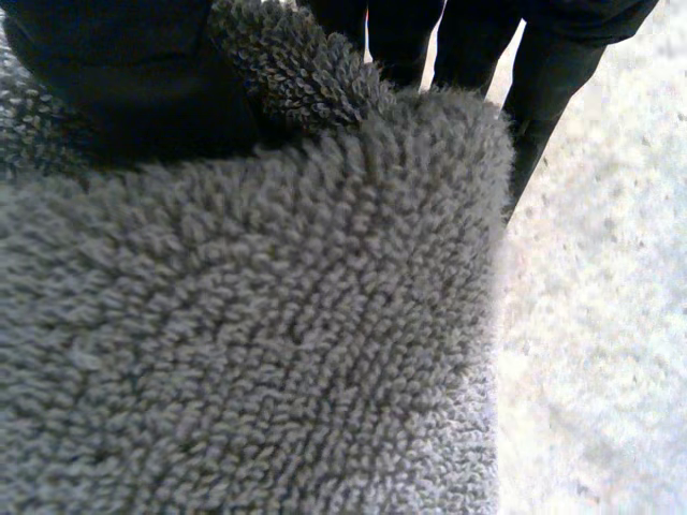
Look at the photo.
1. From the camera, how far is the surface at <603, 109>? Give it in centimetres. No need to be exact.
approximately 60 cm
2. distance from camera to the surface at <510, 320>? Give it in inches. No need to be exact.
approximately 25 in
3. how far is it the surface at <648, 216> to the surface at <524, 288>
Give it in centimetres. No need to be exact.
approximately 18 cm
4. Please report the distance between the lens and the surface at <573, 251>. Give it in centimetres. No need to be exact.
approximately 60 cm
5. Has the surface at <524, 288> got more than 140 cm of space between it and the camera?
no
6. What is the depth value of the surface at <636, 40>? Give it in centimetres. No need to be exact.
approximately 59 cm
